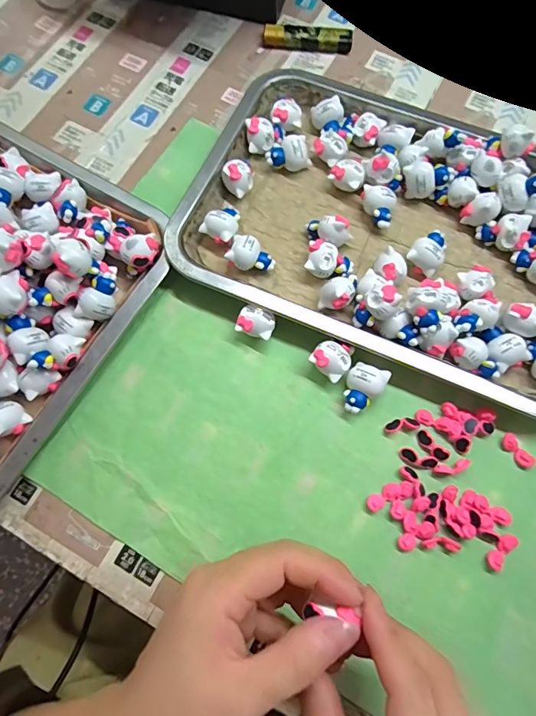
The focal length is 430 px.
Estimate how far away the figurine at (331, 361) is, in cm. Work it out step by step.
Edge pixels: (318, 344), (348, 371)
Actual size: about 2.7 cm
Apparent size = sqrt((348 - 318)^2 + (371 - 344)^2) = 40 px
Distance from the camera = focal length * actual size / apparent size = 430 * 2.7 / 40 = 29.0 cm
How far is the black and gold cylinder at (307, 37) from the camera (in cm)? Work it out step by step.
Edge pixels: (262, 35), (352, 42)
Actual size: about 8.2 cm
Apparent size = sqrt((352 - 262)^2 + (42 - 35)^2) = 90 px
Distance from the camera = focal length * actual size / apparent size = 430 * 8.2 / 90 = 39.2 cm
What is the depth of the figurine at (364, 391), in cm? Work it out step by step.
Edge pixels: (374, 366), (350, 413)
Actual size: about 3.5 cm
Apparent size = sqrt((374 - 350)^2 + (413 - 366)^2) = 53 px
Distance from the camera = focal length * actual size / apparent size = 430 * 3.5 / 53 = 28.4 cm
